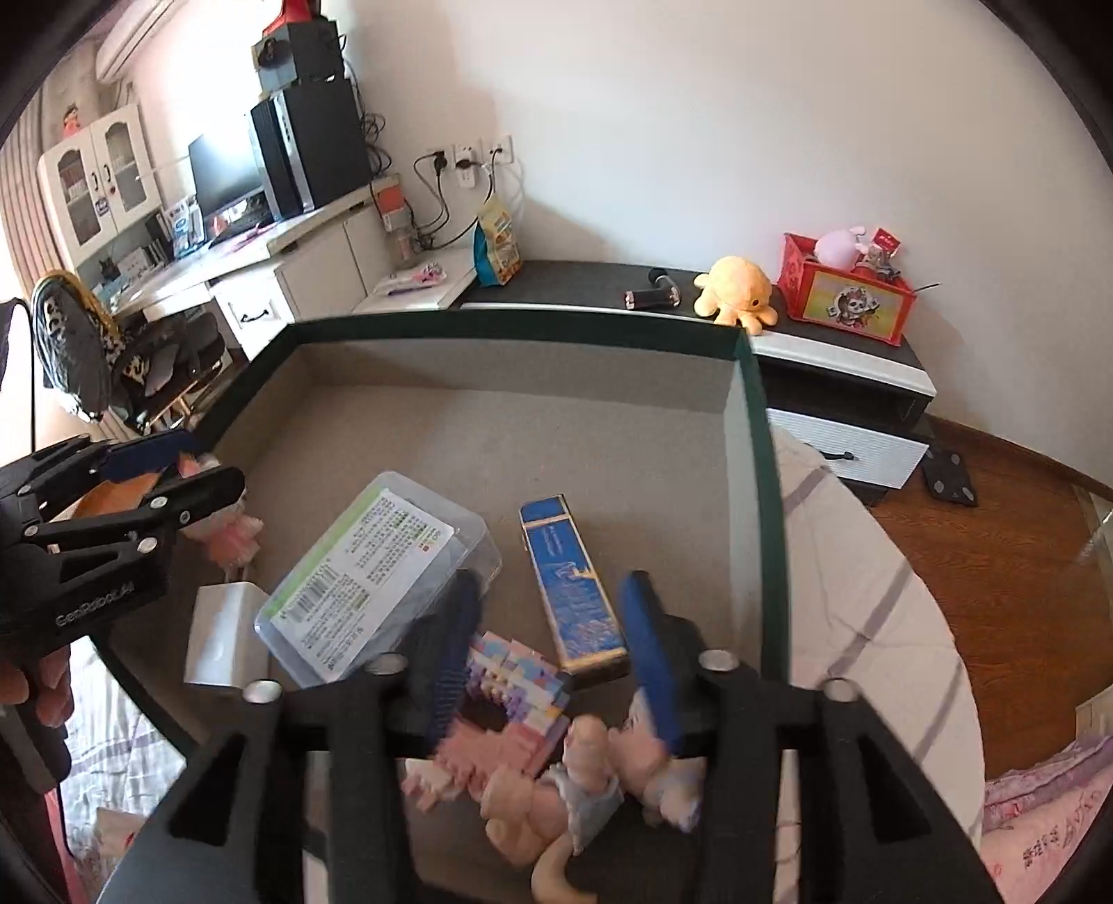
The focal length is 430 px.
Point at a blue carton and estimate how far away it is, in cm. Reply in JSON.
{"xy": [571, 577], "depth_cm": 14.5}
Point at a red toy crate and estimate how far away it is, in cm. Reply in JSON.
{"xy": [844, 293], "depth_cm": 75.8}
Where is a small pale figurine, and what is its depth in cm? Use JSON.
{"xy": [577, 772], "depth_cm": 8.7}
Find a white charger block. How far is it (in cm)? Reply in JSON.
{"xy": [222, 633], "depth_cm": 13.5}
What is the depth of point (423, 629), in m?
0.09
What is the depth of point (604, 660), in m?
0.12
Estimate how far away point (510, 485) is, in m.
0.20
